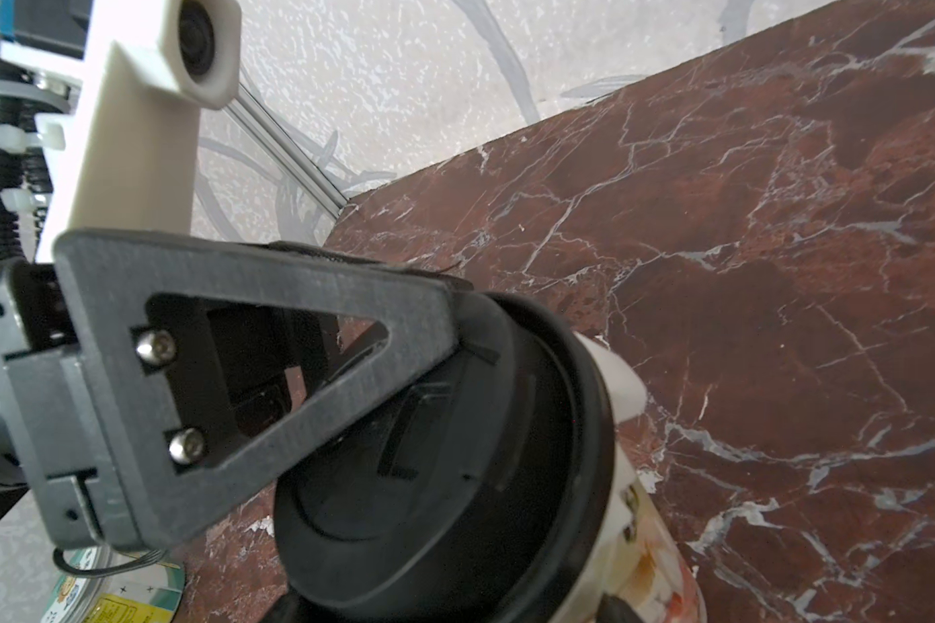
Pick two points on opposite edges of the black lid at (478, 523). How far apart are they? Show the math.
True size ≈ 5.5 cm
Opposite edges: (368, 417), (560, 602)
Size in the image = sqrt((560 - 368)^2 + (602 - 417)^2) = 267 px
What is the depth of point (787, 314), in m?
0.246
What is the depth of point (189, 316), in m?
0.104
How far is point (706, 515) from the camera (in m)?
0.221
